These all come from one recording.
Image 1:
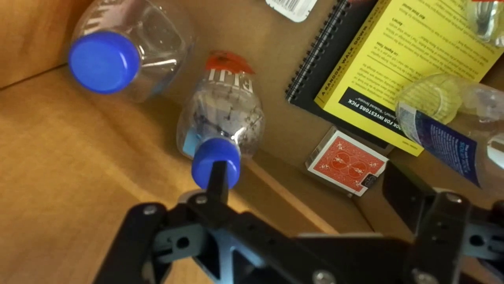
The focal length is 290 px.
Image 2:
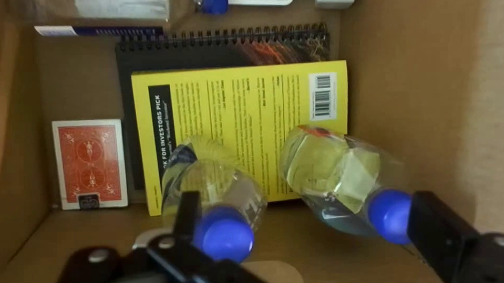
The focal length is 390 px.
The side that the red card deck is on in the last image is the left.
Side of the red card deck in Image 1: right.
